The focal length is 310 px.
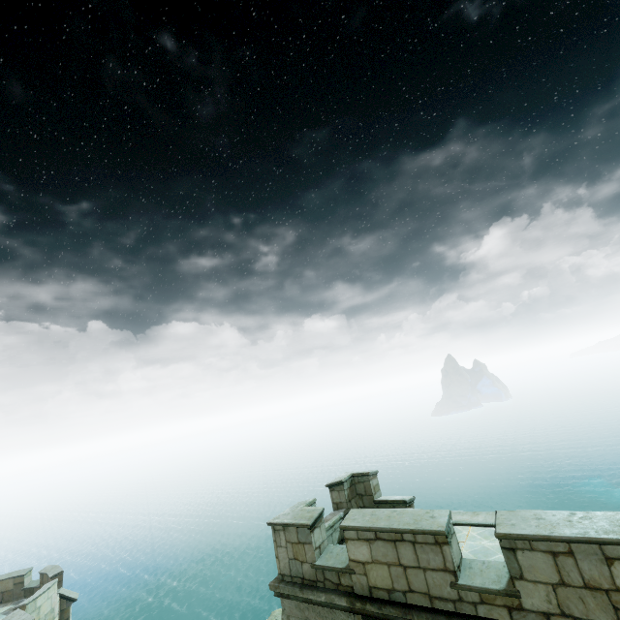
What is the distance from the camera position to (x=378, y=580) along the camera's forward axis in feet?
19.8

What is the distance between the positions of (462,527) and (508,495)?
9453 cm

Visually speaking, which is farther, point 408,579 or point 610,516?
point 408,579

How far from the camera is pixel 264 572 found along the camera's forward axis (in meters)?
63.6

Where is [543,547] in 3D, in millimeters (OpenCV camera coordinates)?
(3546, 3605, 4699)

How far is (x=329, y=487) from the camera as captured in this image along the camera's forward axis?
9.88 metres

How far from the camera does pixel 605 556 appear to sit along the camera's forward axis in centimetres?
432

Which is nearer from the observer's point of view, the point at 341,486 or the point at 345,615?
the point at 345,615

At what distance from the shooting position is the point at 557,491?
6712 cm

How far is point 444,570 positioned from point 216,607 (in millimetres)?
70556

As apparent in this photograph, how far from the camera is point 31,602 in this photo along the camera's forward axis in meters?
16.3

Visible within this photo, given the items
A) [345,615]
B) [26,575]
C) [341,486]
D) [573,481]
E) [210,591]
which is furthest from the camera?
[573,481]

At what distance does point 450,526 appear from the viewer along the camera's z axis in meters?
5.78

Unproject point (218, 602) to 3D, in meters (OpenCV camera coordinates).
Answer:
(-16.26, 51.88, 55.06)

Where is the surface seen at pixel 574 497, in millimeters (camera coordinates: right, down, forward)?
(53605, 37925, 62719)

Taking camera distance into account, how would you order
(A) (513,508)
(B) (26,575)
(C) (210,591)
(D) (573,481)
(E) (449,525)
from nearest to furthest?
1. (E) (449,525)
2. (B) (26,575)
3. (C) (210,591)
4. (A) (513,508)
5. (D) (573,481)

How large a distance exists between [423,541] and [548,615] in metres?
1.83

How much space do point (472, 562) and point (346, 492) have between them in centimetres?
455

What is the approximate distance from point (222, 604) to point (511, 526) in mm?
71740

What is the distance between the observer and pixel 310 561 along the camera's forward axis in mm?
6965

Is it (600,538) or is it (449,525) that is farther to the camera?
(449,525)

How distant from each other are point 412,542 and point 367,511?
3.97 feet

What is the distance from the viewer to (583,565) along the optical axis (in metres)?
4.44
